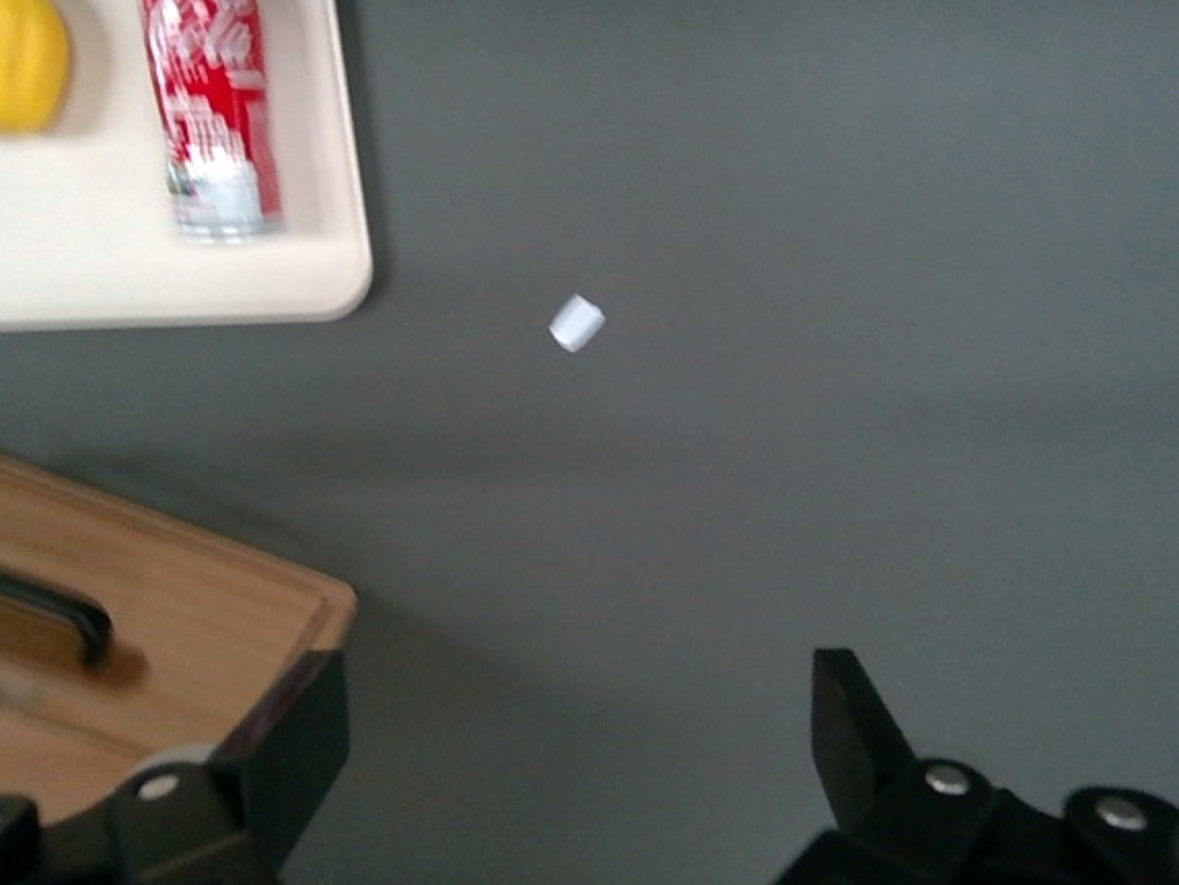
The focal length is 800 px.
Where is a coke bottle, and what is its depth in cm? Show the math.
Position in the image: (204, 56)
Endpoints: (151, 75), (261, 59)
Apparent size = √((261 - 151)² + (75 - 59)²) = 111 px
Actual size ≈ 5.0 cm
Depth = focal length × actual size / apparent size = 800 × 5.0 / 111 = 36.0 cm
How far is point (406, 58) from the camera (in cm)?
41.5
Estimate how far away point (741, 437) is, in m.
0.490
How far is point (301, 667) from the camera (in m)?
0.131
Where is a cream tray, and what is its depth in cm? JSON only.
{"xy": [77, 266], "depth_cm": 45.0}
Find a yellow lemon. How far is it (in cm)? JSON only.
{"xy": [9, 44], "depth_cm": 37.4}
